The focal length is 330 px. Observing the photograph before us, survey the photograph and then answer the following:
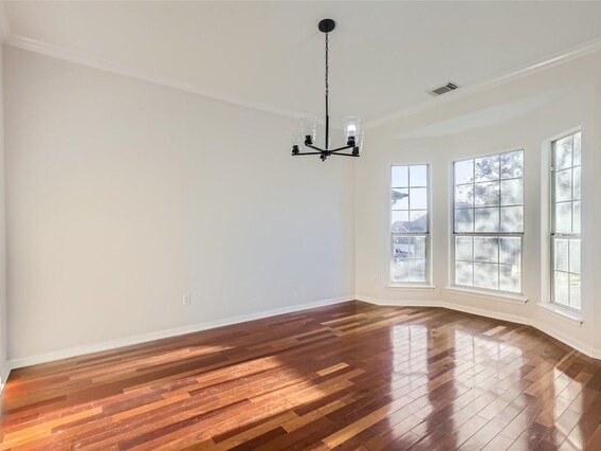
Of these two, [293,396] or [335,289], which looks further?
[335,289]

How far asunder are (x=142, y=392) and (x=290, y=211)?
2.94 m

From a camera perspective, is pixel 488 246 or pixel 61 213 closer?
pixel 61 213

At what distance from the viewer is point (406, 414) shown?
7.39ft

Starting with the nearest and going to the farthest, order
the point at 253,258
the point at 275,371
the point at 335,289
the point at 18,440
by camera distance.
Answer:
the point at 18,440, the point at 275,371, the point at 253,258, the point at 335,289

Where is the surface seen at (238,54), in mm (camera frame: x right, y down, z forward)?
(-610, -1672, 3224)

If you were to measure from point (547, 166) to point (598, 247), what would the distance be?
1.26 m

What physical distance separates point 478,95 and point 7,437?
5.37 metres

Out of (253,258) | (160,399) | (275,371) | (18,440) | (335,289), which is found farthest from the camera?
(335,289)

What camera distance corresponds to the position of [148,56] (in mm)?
3220

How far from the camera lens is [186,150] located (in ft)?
12.7

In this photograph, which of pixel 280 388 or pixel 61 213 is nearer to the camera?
pixel 280 388

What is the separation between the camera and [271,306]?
4.59 metres

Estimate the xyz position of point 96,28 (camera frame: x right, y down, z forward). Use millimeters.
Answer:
(-1742, -1685, 2772)

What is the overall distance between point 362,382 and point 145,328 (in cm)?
239

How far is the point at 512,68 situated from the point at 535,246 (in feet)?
6.96

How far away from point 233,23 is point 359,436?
3187 mm

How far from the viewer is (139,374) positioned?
281 cm

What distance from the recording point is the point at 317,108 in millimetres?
4706

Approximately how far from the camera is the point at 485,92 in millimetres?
4088

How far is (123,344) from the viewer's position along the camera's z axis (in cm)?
343

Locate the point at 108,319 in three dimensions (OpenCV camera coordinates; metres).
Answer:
(-1.99, 0.97, 3.36)

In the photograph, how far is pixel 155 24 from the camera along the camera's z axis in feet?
9.03
